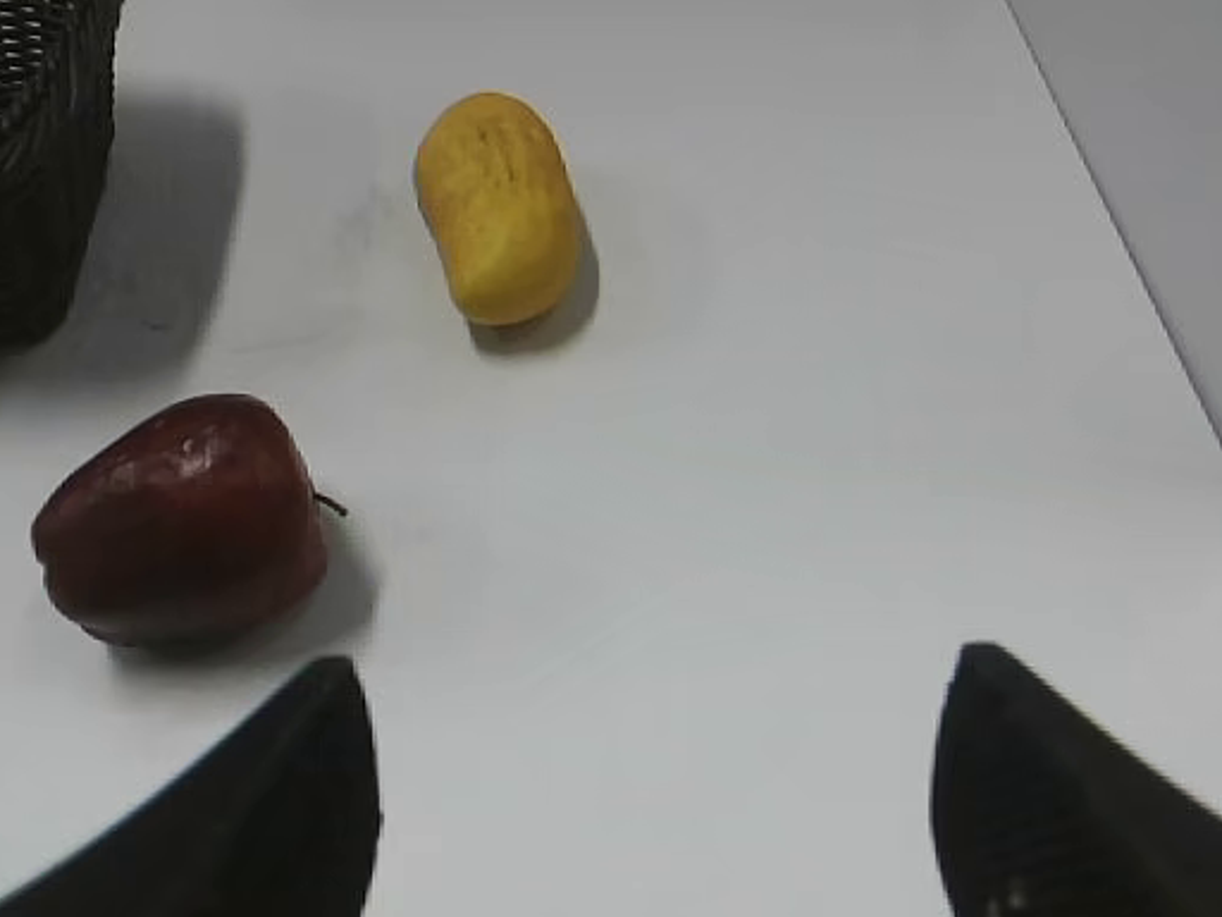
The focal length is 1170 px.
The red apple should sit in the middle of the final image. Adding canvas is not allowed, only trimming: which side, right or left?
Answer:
right
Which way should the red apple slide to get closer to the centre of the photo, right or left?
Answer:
right
